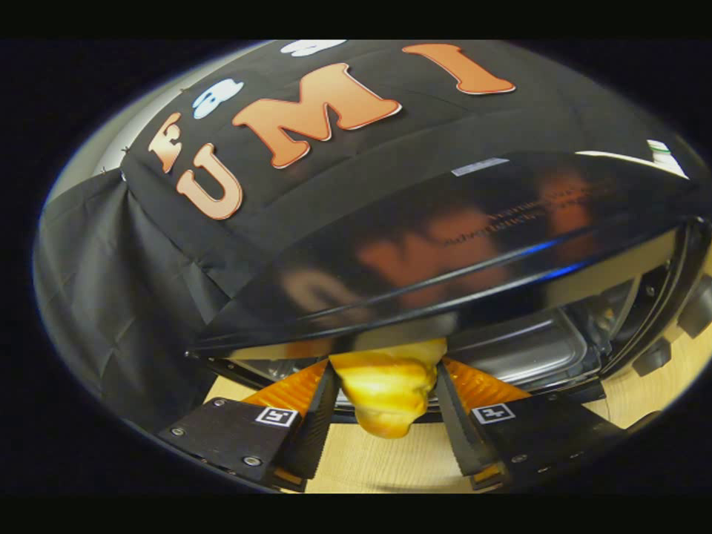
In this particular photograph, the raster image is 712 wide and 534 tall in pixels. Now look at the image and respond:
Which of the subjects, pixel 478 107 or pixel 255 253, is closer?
pixel 478 107

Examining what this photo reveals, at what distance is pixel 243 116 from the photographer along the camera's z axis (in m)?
0.58

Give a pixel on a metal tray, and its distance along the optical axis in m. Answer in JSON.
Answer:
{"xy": [523, 348], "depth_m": 0.124}

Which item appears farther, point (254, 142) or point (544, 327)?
point (254, 142)

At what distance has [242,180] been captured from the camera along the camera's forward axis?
0.74m

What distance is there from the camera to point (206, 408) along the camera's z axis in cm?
6.7

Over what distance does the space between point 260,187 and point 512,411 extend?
2.887 ft

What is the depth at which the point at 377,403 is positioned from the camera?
110 mm

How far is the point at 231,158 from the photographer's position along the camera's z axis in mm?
690

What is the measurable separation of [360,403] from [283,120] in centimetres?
79.1

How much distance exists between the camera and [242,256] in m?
1.00

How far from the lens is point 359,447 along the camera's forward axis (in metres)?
0.18

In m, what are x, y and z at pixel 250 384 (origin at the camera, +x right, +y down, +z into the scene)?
(-0.103, 0.122, 0.186)

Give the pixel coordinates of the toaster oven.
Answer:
(468, 245)

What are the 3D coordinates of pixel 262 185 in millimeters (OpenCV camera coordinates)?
(-324, -320, 745)

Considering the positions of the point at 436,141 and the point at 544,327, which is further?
the point at 436,141

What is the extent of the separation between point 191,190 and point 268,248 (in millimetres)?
474

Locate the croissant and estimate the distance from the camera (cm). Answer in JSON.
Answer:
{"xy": [388, 391], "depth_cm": 11.0}

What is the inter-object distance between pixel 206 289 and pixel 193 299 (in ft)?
0.31

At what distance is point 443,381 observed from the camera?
0.347ft
